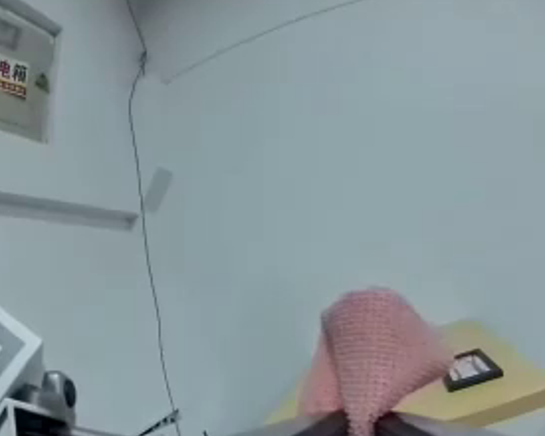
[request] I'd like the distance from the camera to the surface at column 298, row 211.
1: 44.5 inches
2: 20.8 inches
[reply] 1
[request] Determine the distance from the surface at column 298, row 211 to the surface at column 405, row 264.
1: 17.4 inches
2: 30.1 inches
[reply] 1
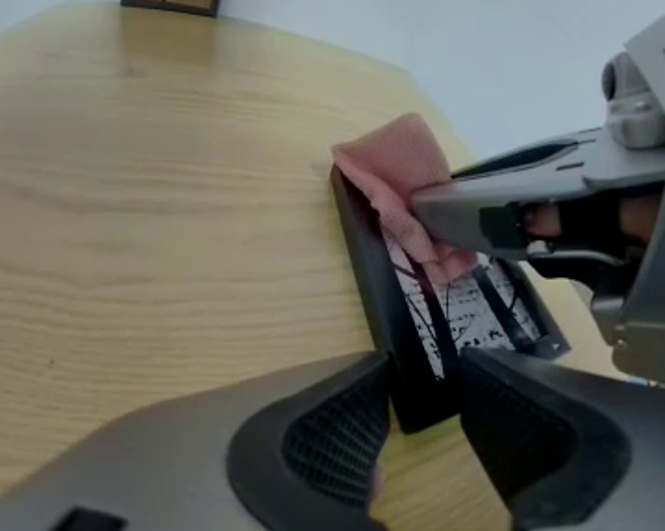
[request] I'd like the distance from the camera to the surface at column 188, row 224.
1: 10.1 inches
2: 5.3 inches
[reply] 2
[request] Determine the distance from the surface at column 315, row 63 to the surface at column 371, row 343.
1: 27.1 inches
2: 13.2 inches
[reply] 2
